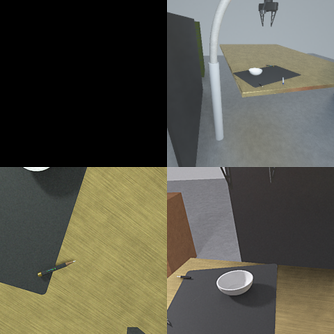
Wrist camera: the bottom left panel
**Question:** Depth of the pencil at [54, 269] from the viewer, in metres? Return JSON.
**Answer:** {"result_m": 0.400}

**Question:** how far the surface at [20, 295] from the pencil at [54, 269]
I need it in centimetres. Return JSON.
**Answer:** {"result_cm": 11.0}

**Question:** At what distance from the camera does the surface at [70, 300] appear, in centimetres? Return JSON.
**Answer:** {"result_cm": 43.2}

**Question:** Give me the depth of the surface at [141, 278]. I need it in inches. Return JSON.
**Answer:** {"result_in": 17.3}

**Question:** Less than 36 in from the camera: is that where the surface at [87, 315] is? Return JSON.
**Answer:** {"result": true}

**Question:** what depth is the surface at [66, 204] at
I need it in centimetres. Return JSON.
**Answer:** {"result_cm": 38.1}

